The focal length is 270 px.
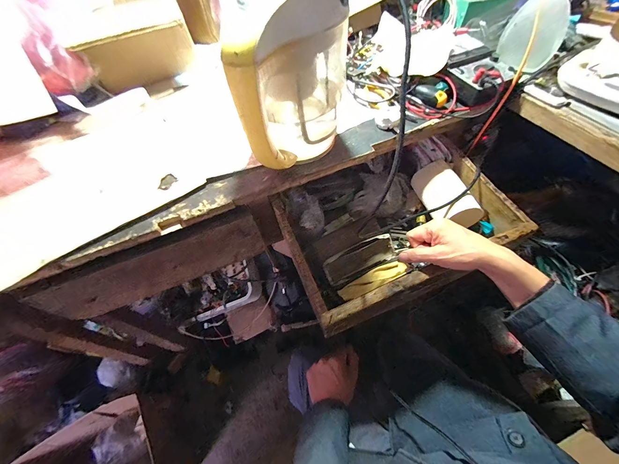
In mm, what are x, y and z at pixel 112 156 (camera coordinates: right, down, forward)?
(-364, -138, 498)

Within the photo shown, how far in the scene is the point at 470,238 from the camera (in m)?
0.394

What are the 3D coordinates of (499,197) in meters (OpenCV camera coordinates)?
(0.347, -0.064, 0.492)

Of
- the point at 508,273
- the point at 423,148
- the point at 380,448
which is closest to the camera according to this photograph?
the point at 508,273

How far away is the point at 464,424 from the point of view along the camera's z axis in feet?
1.390

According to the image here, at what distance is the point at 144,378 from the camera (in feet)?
2.974

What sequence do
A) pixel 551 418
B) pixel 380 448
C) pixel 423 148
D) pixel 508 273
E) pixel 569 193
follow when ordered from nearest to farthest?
pixel 508 273 → pixel 380 448 → pixel 423 148 → pixel 569 193 → pixel 551 418

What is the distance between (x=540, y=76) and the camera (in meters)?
0.496

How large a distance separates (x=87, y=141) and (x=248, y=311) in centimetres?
64.8

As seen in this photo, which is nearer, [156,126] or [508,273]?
[508,273]

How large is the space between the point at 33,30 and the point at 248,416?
113.1 centimetres

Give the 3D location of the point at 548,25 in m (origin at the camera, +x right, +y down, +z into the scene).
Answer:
(0.407, -0.353, 0.460)

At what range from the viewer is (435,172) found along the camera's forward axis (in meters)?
0.555

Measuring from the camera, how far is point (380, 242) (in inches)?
21.06

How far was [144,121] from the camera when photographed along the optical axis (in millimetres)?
549

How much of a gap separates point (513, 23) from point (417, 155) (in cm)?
26.5

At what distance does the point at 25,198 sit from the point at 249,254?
38.8 cm

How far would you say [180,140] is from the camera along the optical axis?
50.6cm

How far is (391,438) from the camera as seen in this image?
46.5 cm

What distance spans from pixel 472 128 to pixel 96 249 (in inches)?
29.72

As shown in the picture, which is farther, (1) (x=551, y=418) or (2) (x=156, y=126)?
(1) (x=551, y=418)

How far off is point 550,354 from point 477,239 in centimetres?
16.7

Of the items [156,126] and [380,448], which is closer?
[380,448]
